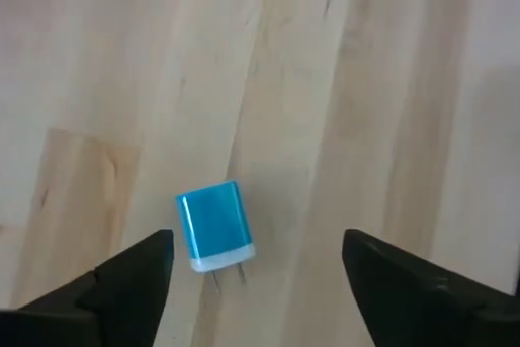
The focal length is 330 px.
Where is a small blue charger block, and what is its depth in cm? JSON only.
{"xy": [209, 206], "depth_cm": 13.5}
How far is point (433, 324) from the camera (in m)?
0.067
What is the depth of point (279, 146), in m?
0.171
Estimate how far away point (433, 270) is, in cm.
7.6
